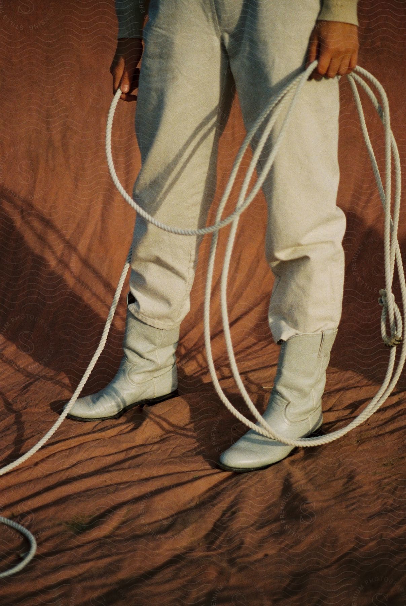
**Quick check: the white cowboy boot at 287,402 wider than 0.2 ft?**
yes

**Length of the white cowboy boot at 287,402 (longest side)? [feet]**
about 1.2 ft

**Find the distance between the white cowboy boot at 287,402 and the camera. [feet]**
about 6.0 ft

